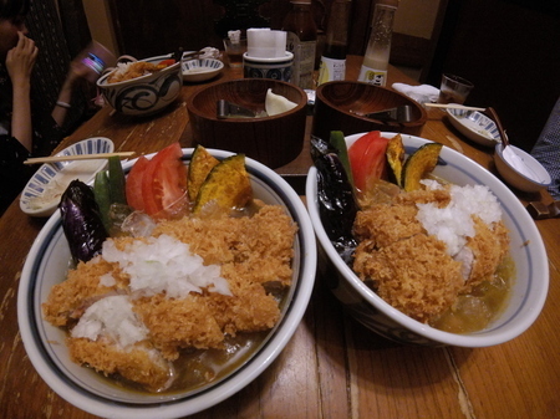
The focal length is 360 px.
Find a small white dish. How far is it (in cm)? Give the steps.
Pixel: (62, 175)
Edges: (21, 209), (110, 139)
Span in pixels = √((110 − 21)² + (209 − 139)²) = 113 px
Real span ≈ 12.7 cm
Depth = focal length × real span ÷ span in pixels = 360 × 12.7 ÷ 113 = 40.5 cm
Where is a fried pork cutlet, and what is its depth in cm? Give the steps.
Pixel: (177, 315)
Edges: (67, 342), (291, 248)
Span in pixels = √((291 − 67)² + (342 − 248)²) = 243 px
Real span ≈ 16.2 cm
Depth = focal length × real span ÷ span in pixels = 360 × 16.2 ÷ 243 = 24.0 cm
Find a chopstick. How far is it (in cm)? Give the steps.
Pixel: (76, 157)
Edges: (24, 162), (135, 153)
Span in pixels = √((135 − 24)² + (162 − 153)²) = 111 px
Real span ≈ 11.9 cm
Depth = focal length × real span ÷ span in pixels = 360 × 11.9 ÷ 111 = 38.6 cm
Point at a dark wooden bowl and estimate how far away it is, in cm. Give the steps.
Pixel: (252, 131)
Edges: (187, 107), (304, 131)
Span in pixels = √((304 − 187)² + (131 − 107)²) = 119 px
Real span ≈ 13.0 cm
Depth = focal length × real span ÷ span in pixels = 360 × 13.0 ÷ 119 = 39.3 cm
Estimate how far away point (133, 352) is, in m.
0.224
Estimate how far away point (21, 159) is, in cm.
56.5
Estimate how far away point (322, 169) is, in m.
0.308
